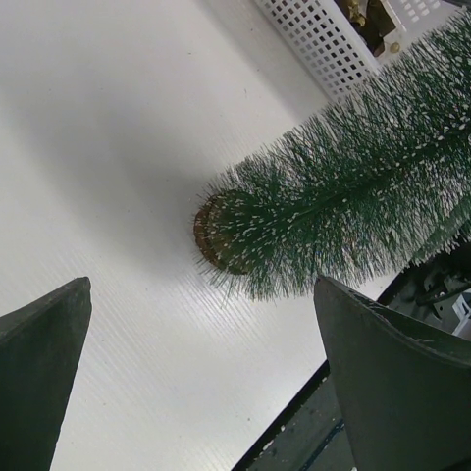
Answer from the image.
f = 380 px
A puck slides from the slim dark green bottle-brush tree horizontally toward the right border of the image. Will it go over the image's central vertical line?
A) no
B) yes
A
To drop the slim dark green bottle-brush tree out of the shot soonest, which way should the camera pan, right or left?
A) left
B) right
A
